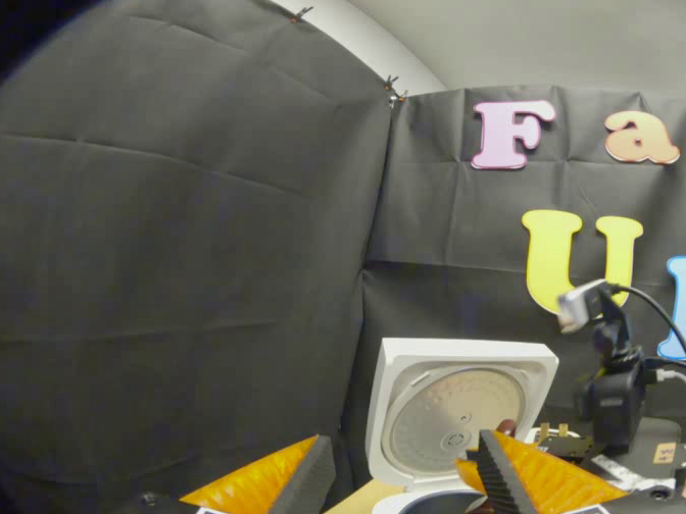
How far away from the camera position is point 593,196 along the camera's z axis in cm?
72.7

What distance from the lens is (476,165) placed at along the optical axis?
3.268 ft

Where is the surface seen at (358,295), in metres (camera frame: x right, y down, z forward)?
(0.051, 0.142, 1.059)

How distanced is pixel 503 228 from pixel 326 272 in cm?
54.9

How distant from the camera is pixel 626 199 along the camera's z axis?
0.656 meters

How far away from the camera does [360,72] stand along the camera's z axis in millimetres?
1122

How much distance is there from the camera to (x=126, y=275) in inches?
22.14

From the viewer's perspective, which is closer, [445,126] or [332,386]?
[332,386]

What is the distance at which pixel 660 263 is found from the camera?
55.8cm

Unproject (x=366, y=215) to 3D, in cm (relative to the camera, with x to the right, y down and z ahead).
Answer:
(7.9, -16.2, 111.0)

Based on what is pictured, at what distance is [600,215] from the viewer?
0.703 m

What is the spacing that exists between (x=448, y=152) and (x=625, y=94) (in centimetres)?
75.1

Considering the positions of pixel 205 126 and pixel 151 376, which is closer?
pixel 151 376

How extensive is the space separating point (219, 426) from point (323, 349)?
0.401 metres

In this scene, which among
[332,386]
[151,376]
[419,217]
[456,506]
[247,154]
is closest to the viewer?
[456,506]

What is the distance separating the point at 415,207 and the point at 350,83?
0.609 meters

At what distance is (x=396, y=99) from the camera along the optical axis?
4.243 ft

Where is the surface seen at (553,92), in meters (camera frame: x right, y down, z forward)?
(0.724, -0.745, 0.883)

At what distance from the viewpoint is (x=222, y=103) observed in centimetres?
71.6

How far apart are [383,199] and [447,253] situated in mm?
344

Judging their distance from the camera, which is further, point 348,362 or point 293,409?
point 348,362

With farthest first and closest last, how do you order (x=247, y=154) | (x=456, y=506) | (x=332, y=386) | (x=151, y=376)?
1. (x=332, y=386)
2. (x=247, y=154)
3. (x=151, y=376)
4. (x=456, y=506)

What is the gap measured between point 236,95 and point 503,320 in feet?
3.346
